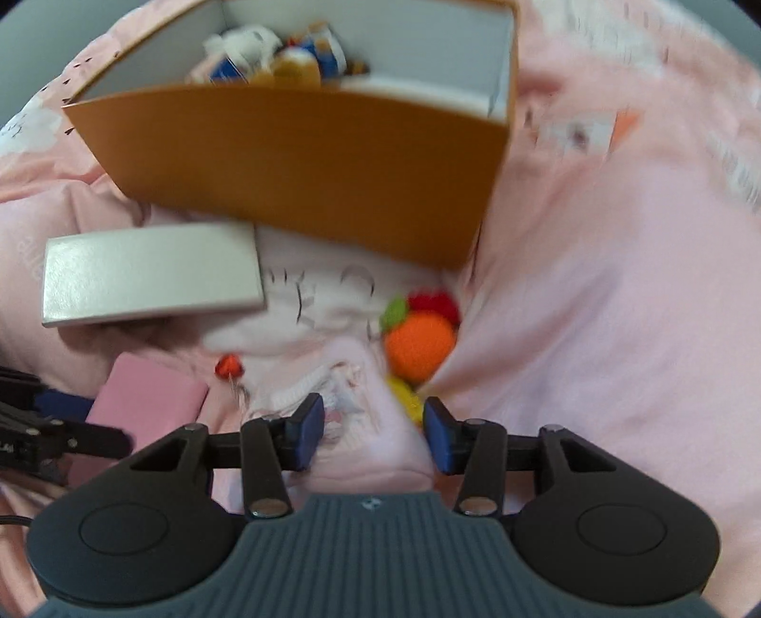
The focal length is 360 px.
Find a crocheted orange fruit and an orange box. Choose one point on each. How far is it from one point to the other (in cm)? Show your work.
Crocheted orange fruit: pixel (424, 340), depth ~ 19.4 cm
Orange box: pixel (392, 170), depth ~ 15.1 cm
Difference in the image plane ~ 8.1 cm
Depth difference = 19.4 - 15.1 = 4.3 cm
Total distance = sqrt(difference in the image plane**2 + depth difference**2) = sqrt(8.1**2 + 4.3**2) = 9.2 cm
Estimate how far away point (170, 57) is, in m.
0.221
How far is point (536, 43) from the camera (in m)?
0.254
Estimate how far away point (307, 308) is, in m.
0.231
